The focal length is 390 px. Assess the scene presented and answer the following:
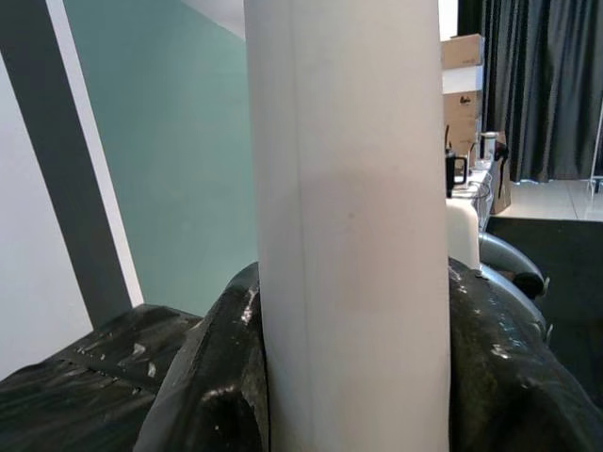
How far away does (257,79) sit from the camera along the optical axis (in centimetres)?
6.4

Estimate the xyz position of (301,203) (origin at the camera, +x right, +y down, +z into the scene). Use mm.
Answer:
(-1, -3, 59)

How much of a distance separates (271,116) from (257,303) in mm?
33

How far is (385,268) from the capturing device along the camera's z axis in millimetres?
57

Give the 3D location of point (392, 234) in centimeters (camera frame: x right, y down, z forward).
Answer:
(1.3, 0.1, 5.7)

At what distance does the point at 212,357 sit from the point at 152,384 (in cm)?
39.7

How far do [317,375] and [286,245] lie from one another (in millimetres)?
21

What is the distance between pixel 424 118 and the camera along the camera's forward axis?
0.06 metres

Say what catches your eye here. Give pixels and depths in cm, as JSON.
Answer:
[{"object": "leg", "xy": [348, 234], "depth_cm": 5.7}]

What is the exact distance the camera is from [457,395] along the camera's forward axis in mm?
60

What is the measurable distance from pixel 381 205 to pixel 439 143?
0.052 ft

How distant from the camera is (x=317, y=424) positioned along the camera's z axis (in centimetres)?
6.0

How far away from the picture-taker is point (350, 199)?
0.185 feet

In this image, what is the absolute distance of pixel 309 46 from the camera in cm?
5.6

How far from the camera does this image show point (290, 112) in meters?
0.06
